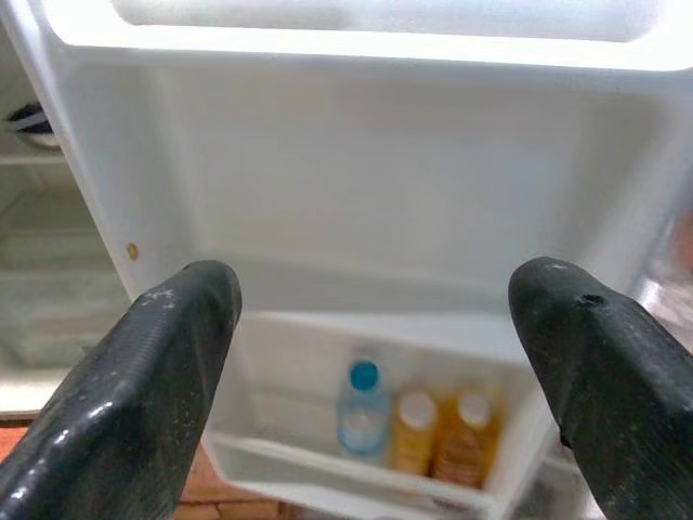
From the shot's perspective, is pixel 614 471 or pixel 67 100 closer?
pixel 614 471

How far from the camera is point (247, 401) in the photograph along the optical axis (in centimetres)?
56.0

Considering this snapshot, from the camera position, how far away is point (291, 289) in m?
0.406

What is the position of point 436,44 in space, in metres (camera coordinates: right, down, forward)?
(0.042, -0.102, 0.206)

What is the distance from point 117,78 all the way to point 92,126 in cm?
3.5

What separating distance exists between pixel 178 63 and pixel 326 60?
0.300 feet

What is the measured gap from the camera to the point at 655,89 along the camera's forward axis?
0.655 ft

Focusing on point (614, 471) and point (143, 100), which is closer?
point (614, 471)

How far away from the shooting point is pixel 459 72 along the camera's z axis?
0.692 feet

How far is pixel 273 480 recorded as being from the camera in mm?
596

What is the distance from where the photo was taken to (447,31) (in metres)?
0.217

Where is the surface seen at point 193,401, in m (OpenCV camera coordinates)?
(-0.026, 0.024, 0.075)

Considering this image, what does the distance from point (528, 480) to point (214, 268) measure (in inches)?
18.57

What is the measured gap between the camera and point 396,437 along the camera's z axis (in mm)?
522

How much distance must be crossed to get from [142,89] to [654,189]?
325mm

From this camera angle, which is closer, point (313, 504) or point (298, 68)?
point (298, 68)

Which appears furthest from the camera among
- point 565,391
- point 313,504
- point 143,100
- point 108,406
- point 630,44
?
point 313,504

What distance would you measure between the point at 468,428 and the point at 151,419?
0.480 meters

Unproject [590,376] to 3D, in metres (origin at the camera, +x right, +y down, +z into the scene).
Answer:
(0.040, 0.019, 0.072)

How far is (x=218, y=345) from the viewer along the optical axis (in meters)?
0.088

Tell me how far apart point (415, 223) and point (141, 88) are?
0.221 meters

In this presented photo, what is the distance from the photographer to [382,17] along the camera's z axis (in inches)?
8.62

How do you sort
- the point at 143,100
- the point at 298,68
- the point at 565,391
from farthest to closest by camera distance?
the point at 143,100
the point at 298,68
the point at 565,391
